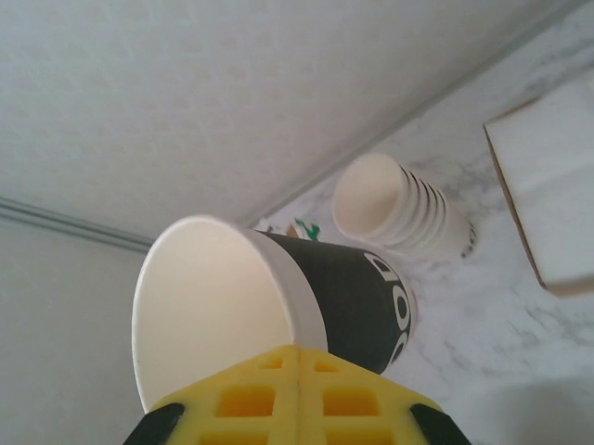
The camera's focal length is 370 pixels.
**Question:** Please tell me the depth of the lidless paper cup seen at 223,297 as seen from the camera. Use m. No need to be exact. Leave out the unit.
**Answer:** 0.16

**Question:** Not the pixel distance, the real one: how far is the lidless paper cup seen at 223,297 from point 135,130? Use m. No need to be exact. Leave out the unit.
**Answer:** 0.52

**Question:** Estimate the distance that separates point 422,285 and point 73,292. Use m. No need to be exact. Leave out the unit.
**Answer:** 0.71

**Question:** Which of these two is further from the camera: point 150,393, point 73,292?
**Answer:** point 73,292

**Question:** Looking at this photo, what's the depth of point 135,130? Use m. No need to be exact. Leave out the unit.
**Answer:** 0.59

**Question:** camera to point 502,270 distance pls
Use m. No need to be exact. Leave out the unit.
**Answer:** 0.43

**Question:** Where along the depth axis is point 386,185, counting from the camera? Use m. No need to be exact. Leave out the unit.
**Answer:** 0.36

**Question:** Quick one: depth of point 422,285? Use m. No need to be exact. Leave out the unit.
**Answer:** 0.50

